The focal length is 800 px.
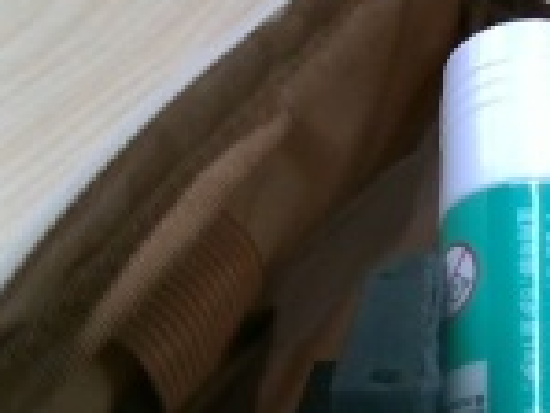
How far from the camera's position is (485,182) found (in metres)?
0.099

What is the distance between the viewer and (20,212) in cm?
25.8

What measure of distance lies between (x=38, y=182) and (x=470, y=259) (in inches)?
7.73

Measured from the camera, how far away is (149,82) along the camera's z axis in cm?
30.0

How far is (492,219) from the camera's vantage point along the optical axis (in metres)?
0.094

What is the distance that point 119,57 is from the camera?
0.310m

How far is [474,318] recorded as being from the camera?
90 millimetres

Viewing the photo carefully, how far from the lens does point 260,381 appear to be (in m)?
0.190

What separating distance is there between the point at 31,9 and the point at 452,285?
269 mm

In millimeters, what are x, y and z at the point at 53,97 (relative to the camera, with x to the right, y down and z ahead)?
(-71, -36, 293)

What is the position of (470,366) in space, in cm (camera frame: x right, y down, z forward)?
(2.2, 1.8, 8.8)

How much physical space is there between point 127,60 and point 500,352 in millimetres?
244

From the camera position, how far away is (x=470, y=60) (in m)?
0.119

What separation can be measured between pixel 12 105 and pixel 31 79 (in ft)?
0.045

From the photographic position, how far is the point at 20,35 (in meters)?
0.317

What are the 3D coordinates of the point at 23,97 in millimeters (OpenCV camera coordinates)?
(-80, -35, 293)
